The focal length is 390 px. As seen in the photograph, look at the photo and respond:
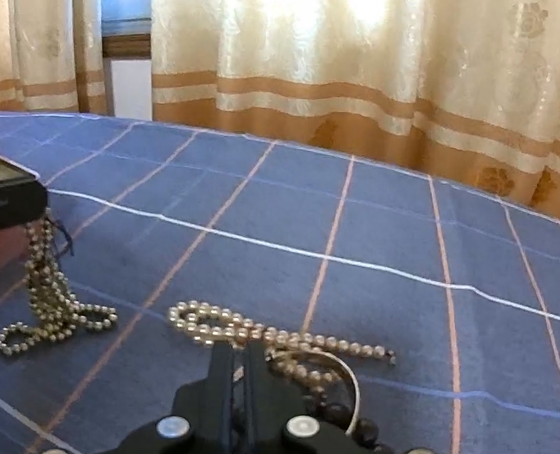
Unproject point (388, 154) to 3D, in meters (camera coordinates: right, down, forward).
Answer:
(0.218, -0.145, 0.741)

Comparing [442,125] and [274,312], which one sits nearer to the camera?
[274,312]

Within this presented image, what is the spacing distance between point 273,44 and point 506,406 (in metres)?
0.697

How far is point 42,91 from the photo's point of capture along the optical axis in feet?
2.493

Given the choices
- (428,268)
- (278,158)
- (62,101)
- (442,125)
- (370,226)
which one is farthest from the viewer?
(62,101)

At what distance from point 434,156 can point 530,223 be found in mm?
388

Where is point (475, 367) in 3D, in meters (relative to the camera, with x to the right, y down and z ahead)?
(0.116, 0.078, 0.193)

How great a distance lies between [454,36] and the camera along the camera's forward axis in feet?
1.994

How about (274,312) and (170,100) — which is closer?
(274,312)

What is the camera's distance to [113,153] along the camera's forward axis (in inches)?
15.40

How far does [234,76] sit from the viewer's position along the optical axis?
699mm

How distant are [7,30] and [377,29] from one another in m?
0.950

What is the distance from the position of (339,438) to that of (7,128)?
608 millimetres

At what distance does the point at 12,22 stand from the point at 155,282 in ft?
2.999

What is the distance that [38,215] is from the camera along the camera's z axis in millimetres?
146

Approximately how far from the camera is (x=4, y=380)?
0.146 metres

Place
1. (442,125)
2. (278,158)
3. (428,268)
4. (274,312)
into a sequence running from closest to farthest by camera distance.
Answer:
(274,312), (428,268), (278,158), (442,125)

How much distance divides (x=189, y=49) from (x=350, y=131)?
384 mm

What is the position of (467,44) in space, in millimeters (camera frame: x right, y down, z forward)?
(360, -344, 603)

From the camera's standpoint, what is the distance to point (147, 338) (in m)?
0.189

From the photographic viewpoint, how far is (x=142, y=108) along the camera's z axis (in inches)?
36.04

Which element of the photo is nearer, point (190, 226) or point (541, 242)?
point (190, 226)

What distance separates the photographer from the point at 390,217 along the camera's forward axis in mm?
326
